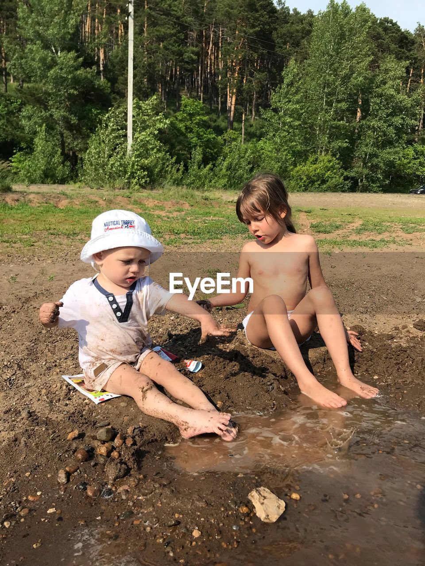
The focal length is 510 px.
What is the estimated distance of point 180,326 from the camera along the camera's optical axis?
4297 millimetres

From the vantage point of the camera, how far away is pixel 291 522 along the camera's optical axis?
2006 millimetres

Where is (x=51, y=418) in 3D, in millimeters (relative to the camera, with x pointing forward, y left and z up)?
(2820, 891, -747)

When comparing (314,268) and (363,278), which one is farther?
(363,278)

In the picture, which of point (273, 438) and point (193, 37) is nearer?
point (273, 438)

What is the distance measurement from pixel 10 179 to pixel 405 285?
37.4 feet

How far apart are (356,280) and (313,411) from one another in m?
3.19

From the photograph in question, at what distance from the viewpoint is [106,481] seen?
89.7 inches

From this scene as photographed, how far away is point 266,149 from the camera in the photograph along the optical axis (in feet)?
116

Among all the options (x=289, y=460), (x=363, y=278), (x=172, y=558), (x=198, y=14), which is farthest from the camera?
(x=198, y=14)

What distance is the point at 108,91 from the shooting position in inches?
1410

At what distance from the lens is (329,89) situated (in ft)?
108

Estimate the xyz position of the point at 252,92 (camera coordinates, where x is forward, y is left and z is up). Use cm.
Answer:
(4750, -373, 1772)

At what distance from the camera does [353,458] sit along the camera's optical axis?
248 cm

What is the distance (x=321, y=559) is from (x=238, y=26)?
152 feet

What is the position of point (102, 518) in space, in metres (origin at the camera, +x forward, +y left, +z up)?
(2.03, 0.43, -0.94)

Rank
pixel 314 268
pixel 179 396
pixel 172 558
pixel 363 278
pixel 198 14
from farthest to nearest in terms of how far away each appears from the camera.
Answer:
pixel 198 14 > pixel 363 278 > pixel 314 268 > pixel 179 396 > pixel 172 558

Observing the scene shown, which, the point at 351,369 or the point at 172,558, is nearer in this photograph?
the point at 172,558

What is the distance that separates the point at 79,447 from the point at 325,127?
3395cm

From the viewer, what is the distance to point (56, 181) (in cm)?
2506

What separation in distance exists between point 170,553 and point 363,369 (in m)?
2.25

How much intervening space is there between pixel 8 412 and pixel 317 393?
69.7 inches

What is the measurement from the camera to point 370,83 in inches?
1341
